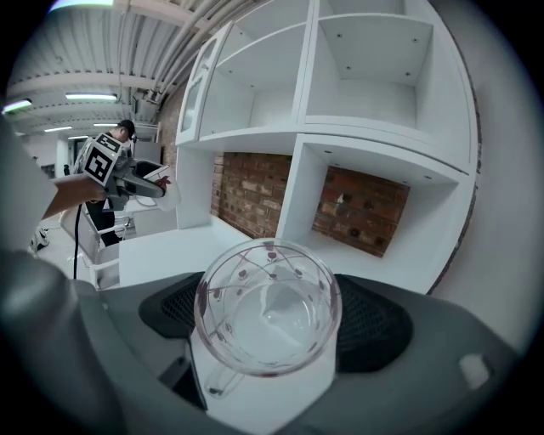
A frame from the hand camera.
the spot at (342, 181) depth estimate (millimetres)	451
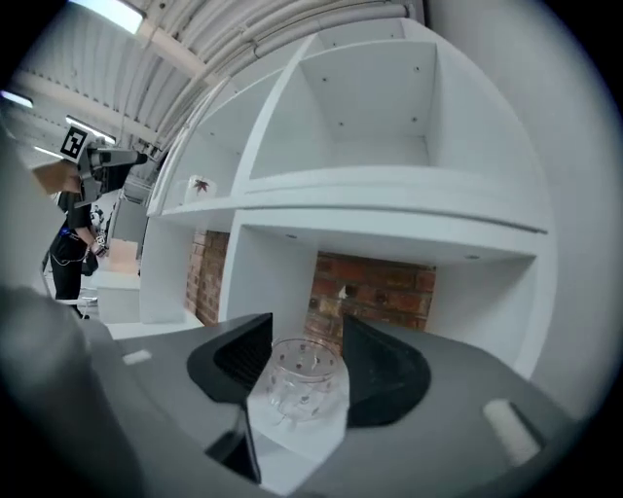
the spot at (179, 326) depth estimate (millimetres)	565
